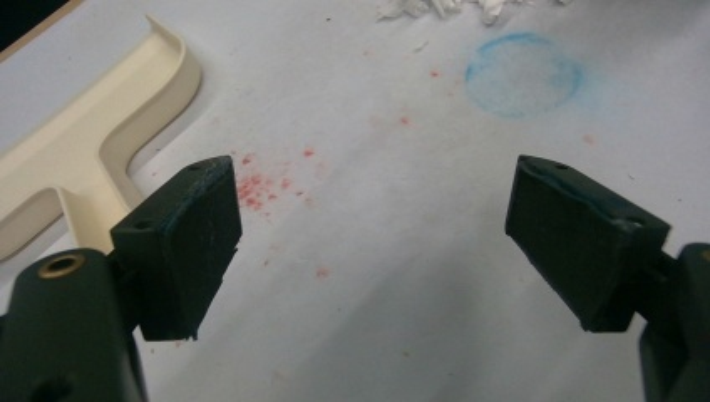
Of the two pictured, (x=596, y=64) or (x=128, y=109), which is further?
(x=128, y=109)

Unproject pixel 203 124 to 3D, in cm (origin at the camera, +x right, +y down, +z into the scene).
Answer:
(-8.4, -4.2, 20.1)

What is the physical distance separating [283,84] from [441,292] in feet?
0.453

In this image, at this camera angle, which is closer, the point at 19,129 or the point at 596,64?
the point at 596,64

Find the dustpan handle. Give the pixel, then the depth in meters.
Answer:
[74,168], 0.213 meters

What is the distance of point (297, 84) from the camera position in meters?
0.194

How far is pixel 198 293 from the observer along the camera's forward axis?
0.080 meters

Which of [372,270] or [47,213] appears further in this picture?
[47,213]

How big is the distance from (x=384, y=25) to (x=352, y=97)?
0.171ft

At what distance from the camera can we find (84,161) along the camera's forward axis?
8.41 inches

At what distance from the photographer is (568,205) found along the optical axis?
3.05 inches

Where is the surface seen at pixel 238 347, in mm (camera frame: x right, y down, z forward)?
(-43, 54, 133)

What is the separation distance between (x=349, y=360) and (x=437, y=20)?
0.167m

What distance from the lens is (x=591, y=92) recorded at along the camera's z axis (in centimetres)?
14.2

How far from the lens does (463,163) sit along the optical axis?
0.472 feet

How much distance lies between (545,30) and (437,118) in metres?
0.065

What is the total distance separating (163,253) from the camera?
2.73 inches

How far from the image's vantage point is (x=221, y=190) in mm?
95
